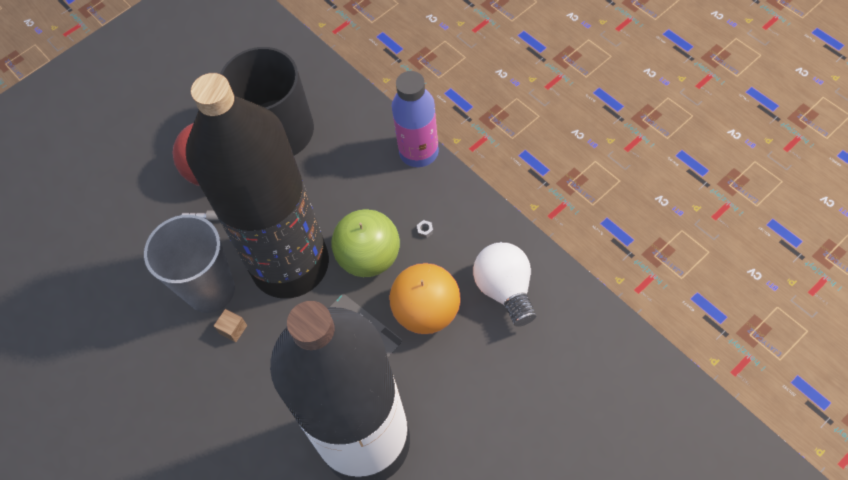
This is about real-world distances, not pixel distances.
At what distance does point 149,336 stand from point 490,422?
373mm

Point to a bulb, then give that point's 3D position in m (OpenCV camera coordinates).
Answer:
(506, 280), at (0.083, 0.041, 0.881)

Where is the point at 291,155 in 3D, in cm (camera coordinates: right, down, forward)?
(-11.8, -7.5, 78.0)

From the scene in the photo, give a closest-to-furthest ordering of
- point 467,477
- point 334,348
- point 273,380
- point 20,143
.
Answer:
1. point 334,348
2. point 273,380
3. point 467,477
4. point 20,143

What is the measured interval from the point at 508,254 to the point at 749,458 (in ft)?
0.989

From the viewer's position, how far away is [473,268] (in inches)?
35.85

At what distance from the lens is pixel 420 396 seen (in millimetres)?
883

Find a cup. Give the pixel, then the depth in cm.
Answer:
[188,257], 93.2 cm

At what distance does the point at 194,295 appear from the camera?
0.885m

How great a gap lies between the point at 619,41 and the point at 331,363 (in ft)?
5.424

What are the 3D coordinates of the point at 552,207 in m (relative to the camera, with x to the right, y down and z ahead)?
(0.276, -0.070, 1.880)

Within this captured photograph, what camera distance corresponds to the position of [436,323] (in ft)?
2.860

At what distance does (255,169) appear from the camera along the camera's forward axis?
2.409ft

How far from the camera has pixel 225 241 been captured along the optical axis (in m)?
0.981

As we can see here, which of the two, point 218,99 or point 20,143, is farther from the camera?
point 20,143

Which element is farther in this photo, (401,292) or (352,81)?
(352,81)

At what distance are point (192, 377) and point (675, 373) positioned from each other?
0.494m

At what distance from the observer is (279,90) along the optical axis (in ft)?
3.431

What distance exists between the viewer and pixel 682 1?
6.957 ft
